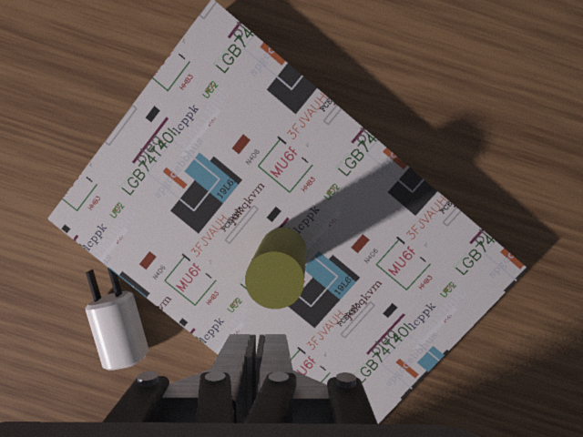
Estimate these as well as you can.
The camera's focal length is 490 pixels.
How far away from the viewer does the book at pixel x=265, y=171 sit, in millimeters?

254 mm

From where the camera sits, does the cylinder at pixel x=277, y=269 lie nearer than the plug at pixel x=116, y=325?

Yep

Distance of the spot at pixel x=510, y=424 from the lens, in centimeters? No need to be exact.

29 cm

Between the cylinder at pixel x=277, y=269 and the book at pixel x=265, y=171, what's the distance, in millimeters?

68 mm

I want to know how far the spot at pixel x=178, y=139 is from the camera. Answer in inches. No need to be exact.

10 in

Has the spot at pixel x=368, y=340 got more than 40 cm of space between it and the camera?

Nope

